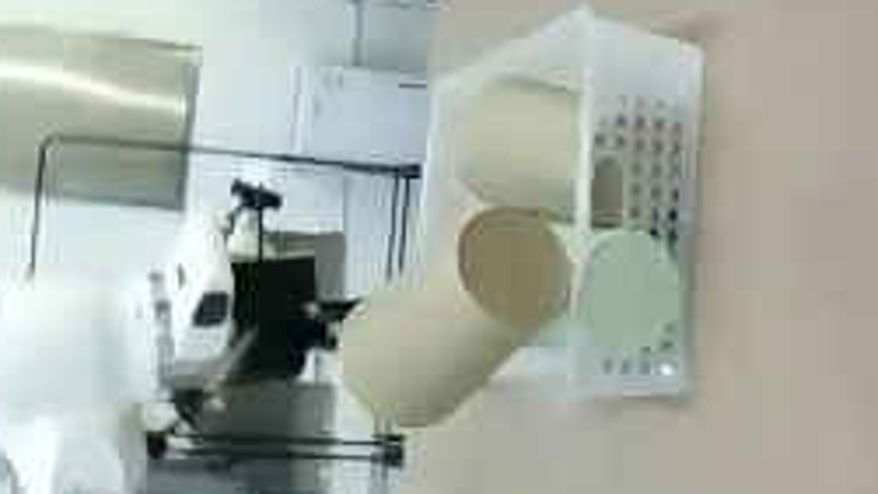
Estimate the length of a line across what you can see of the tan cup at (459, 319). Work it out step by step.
True span ≈ 6.6 cm
Opposite edges: (413, 267), (499, 364)
Span in pixels = √((499 - 413)² + (364 - 267)²) = 130 px
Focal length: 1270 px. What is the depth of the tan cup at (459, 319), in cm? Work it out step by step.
Distance = focal length × true span / span in pixels = 1270 × 6.6 / 130 = 64.5 cm
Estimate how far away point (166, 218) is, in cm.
437.1
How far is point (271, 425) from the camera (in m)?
4.436
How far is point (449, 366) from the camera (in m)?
0.655
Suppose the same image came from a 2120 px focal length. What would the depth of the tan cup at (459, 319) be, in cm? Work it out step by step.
Distance = focal length × true span / span in pixels = 2120 × 6.6 / 130 = 107.6 cm
